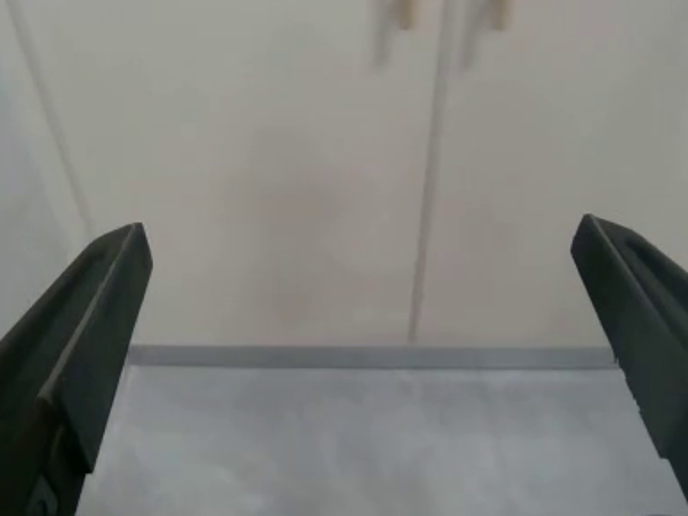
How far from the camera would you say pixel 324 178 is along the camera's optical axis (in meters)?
0.624

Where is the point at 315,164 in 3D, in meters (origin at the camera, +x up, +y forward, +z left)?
(0.099, 0.613, 0.032)

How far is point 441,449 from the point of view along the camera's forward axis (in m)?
0.795

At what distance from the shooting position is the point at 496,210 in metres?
0.658

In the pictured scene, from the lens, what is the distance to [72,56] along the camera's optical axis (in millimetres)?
532

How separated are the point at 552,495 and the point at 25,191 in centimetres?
72.6

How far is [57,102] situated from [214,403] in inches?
18.39

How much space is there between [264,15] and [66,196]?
0.990ft

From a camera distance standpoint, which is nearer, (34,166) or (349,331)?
(34,166)

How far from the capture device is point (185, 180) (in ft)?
2.034

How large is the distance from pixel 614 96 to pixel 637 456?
0.498 meters

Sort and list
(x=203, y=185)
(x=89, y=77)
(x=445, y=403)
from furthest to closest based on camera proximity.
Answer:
(x=445, y=403) > (x=203, y=185) > (x=89, y=77)

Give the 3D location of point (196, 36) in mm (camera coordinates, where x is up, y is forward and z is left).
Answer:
(203, 524, 136)

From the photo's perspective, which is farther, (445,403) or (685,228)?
(445,403)

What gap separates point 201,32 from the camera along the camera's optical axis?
52.2cm

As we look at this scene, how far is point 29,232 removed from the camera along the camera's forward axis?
597 millimetres

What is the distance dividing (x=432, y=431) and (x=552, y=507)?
0.177m

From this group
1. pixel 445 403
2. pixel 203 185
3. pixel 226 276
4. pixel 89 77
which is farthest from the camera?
pixel 445 403

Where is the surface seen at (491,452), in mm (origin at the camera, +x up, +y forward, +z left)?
(-266, 792, -200)

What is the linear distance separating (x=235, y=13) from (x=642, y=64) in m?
0.384

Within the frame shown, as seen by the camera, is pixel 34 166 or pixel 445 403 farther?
pixel 445 403

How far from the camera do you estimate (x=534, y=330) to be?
0.787 meters

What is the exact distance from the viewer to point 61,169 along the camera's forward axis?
0.607 meters
